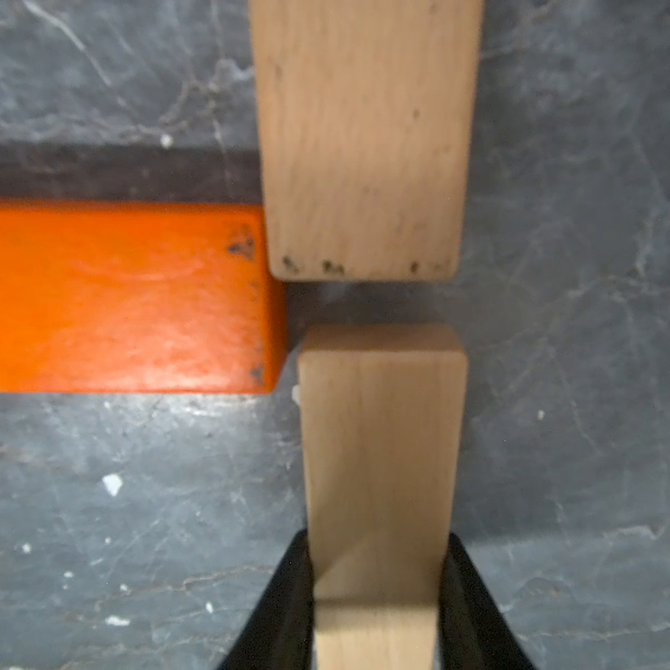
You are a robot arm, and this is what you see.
Query: The gripper must shift which way to line up with the orange bar located at (29, 296), left or right? Use a full sentence.
Result: With respect to the fingers, the orange bar located at (29, 296) is located on the left.
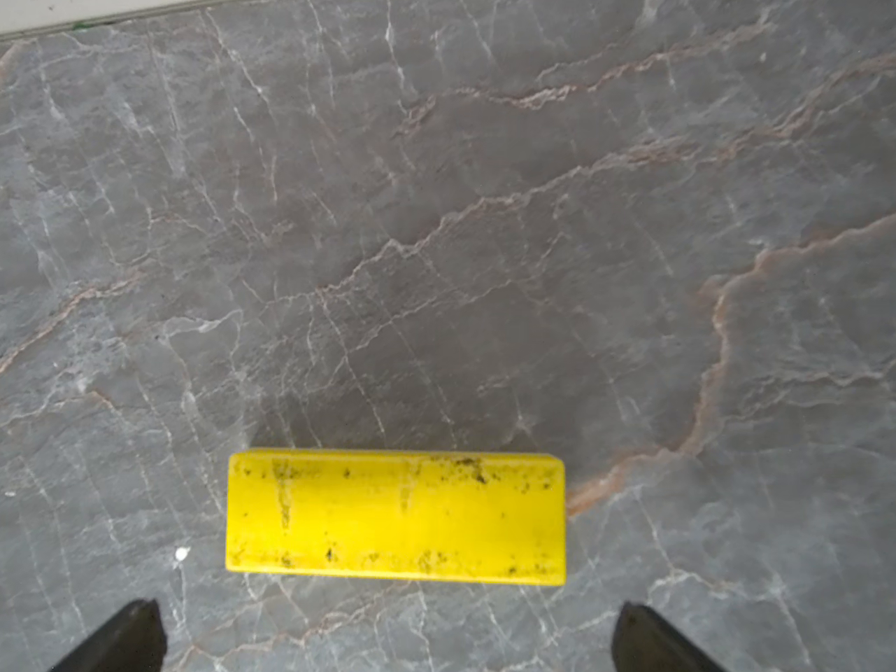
Query: The gripper must shift which way to line up with the yellow block located at (329, 512), left or right? Use a full sentence.
Result: With respect to the fingers, the yellow block located at (329, 512) is located on the left.
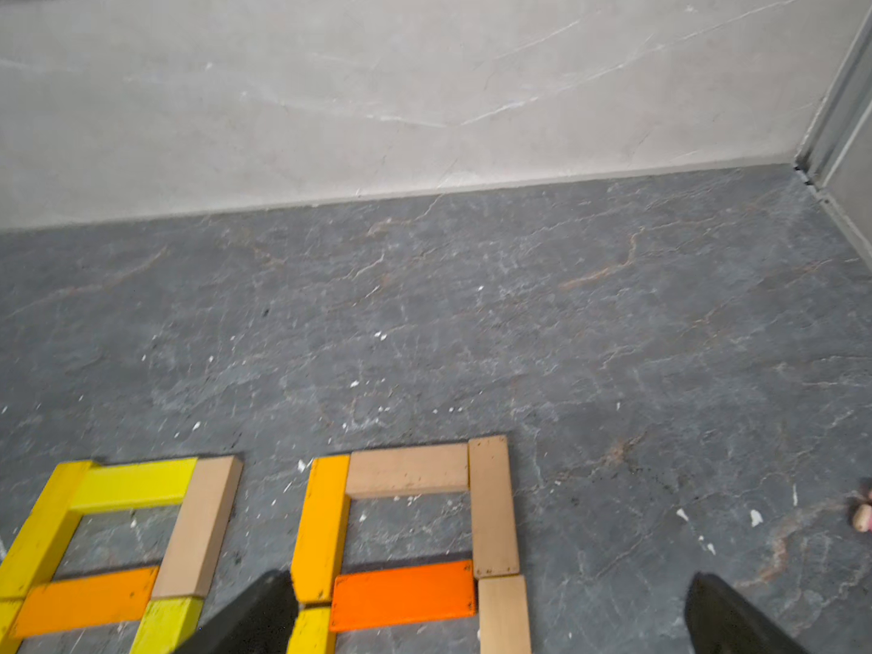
Query: The gripper must shift which way to line up with the yellow block located at (152, 483), left or right? Use a full sentence.
Result: With respect to the fingers, the yellow block located at (152, 483) is located on the left.
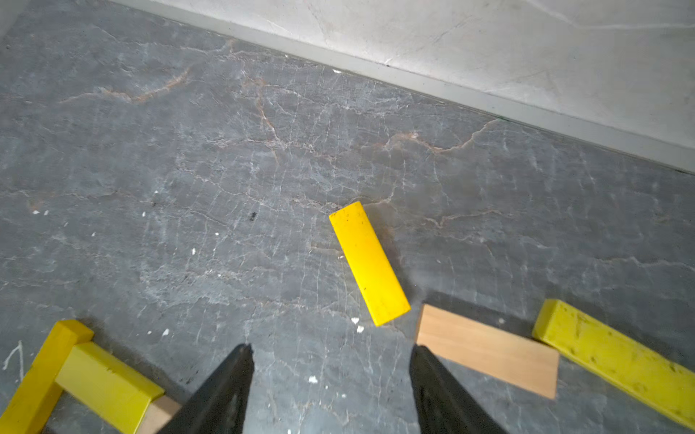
Query: The gripper must shift which way to line up with the yellow bar located at (97, 378), left or right? Use a full sentence.
Result: With respect to the fingers, the yellow bar located at (97, 378) is located on the left.
